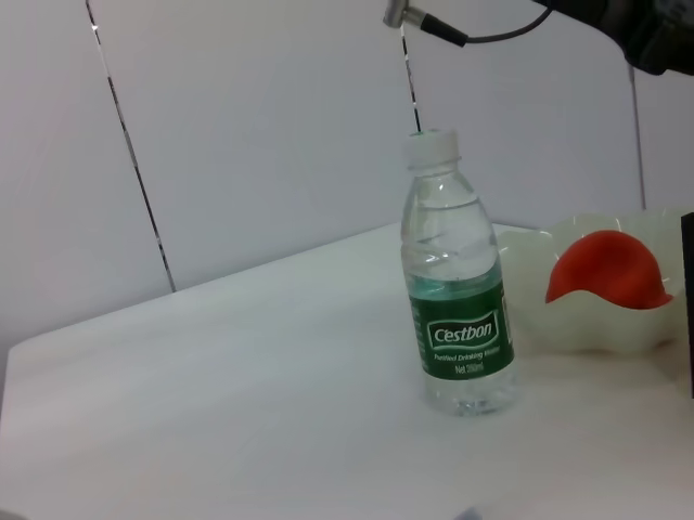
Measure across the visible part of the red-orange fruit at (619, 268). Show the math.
Real size ~ 7.0 cm
Edges: (556, 264), (659, 272)
Apparent size = sqrt((659 - 556)**2 + (272 - 264)**2) = 103 px
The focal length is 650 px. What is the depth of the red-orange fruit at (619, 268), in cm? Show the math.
Distance = focal length * real size / apparent size = 650 * 7.0 / 103 = 44.2 cm
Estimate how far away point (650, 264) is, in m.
0.463
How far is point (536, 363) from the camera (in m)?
0.466
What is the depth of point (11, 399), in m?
0.609
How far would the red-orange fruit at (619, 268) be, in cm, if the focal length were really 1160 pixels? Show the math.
Distance = focal length * real size / apparent size = 1160 * 7.0 / 103 = 78.8 cm
